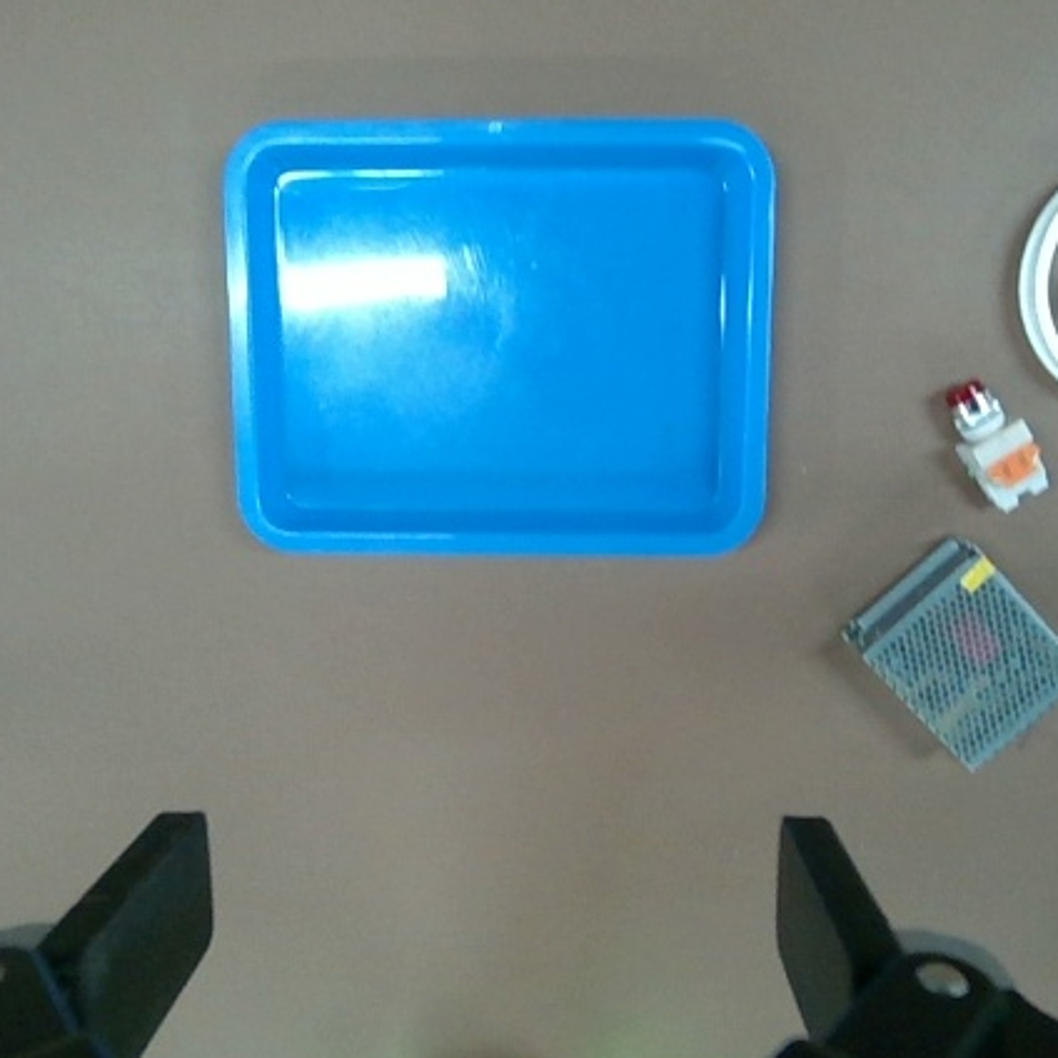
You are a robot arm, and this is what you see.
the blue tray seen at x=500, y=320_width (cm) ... 33.5
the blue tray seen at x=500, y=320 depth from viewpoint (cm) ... 62.1
